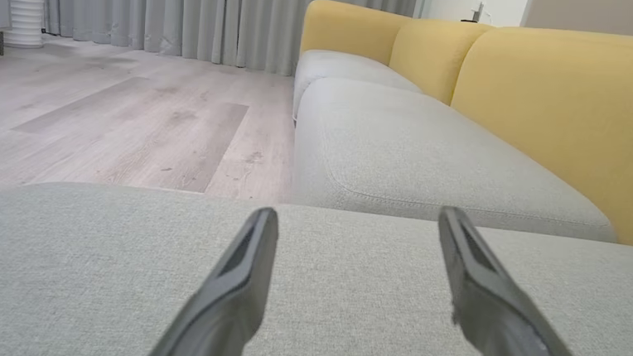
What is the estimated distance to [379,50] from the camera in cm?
278.2

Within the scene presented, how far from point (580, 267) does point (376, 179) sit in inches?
12.92

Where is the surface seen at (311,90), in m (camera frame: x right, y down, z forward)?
(-0.014, -0.312, 1.458)

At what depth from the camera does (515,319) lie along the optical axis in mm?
69

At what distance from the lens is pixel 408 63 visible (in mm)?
2318

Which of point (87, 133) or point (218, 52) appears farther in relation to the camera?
point (218, 52)

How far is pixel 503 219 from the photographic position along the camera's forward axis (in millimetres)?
636

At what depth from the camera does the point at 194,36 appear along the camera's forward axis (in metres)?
3.58

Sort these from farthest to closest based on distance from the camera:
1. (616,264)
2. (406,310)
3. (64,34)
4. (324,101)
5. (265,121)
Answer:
(64,34) → (265,121) → (324,101) → (616,264) → (406,310)

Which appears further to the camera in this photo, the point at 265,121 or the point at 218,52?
the point at 218,52

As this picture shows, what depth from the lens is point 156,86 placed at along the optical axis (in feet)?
8.05

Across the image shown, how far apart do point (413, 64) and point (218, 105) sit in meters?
1.10

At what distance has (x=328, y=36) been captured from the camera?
2801 mm

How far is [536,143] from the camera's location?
1.03 m

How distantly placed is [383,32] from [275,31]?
3.971 feet

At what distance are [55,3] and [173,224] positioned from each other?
3.92m

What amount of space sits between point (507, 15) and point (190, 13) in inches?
103.32

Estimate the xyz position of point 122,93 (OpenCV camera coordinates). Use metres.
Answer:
(-0.998, -0.434, 2.187)

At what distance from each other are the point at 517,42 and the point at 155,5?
3132 mm

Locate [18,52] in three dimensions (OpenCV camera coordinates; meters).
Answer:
(-1.869, -0.790, 2.686)

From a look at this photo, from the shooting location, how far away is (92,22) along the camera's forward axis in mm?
3506

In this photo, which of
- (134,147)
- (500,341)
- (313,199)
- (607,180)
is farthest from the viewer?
(134,147)

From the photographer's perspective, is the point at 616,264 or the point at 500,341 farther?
the point at 616,264
